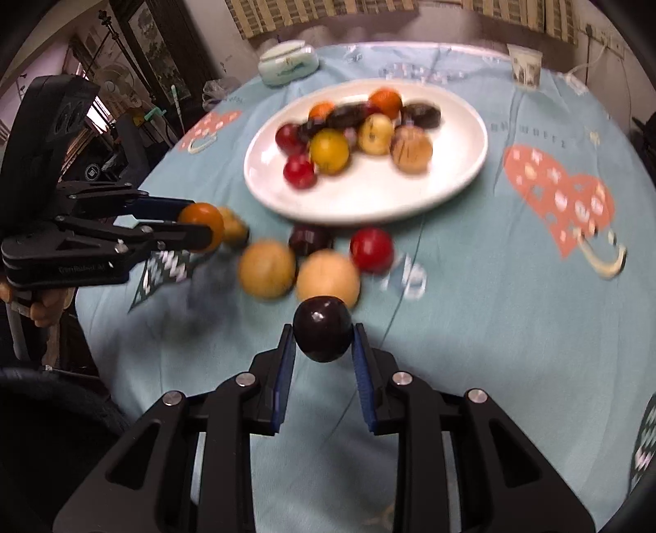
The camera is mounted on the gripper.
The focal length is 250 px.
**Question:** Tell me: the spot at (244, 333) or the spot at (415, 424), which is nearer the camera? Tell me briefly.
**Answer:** The spot at (415, 424) is closer.

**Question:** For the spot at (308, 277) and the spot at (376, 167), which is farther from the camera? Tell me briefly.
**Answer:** The spot at (376, 167) is more distant.

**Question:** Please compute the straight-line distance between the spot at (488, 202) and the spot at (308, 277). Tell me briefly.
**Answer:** My estimate is 16.4 cm.

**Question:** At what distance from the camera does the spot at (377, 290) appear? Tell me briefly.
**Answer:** Looks like 17.3 cm.

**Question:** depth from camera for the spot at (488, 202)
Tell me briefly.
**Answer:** The depth is 17.8 cm.

